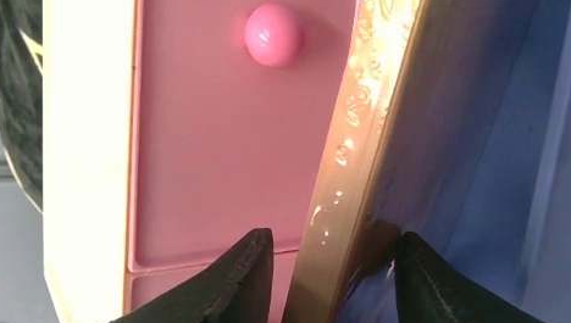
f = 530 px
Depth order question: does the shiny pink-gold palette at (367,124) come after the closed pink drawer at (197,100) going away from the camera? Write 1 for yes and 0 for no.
0
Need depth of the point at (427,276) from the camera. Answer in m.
approximately 0.102 m
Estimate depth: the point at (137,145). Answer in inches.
approximately 6.2 in
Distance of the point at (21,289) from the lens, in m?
approximately 0.714 m
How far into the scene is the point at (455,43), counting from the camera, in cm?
approximately 12.0 cm
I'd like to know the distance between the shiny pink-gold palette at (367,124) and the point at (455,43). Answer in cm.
approximately 3.4 cm
